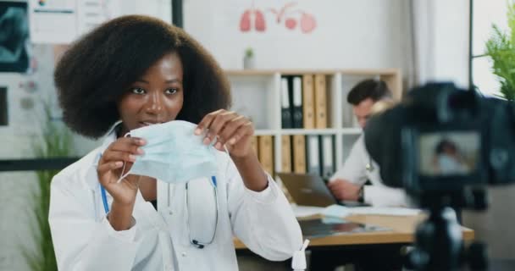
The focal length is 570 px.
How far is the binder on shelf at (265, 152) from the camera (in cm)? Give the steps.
Endpoints: (268, 135), (269, 173)
Actual size ≈ 27.6 cm
Size in the image = sqrt((269 - 268)^2 + (173 - 135)^2) = 38 px
Distance from the camera = focal length * actual size / size in the image = 570 * 27.6 / 38 = 414.0 cm
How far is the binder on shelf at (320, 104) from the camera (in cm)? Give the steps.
Endpoints: (320, 74), (321, 128)
Actual size ≈ 39.0 cm
Size in the image = sqrt((321 - 320)^2 + (128 - 74)^2) = 54 px
Distance from the camera = focal length * actual size / size in the image = 570 * 39.0 / 54 = 411.7 cm
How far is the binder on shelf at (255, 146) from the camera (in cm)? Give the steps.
Endpoints: (254, 135), (256, 154)
Actual size ≈ 13.9 cm
Size in the image = sqrt((256 - 254)^2 + (154 - 135)^2) = 19 px
Distance from the camera = focal length * actual size / size in the image = 570 * 13.9 / 19 = 417.0 cm
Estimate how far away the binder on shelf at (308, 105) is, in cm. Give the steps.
Endpoints: (308, 74), (309, 128)
Actual size ≈ 39.2 cm
Size in the image = sqrt((309 - 308)^2 + (128 - 74)^2) = 54 px
Distance from the camera = focal length * actual size / size in the image = 570 * 39.2 / 54 = 413.8 cm
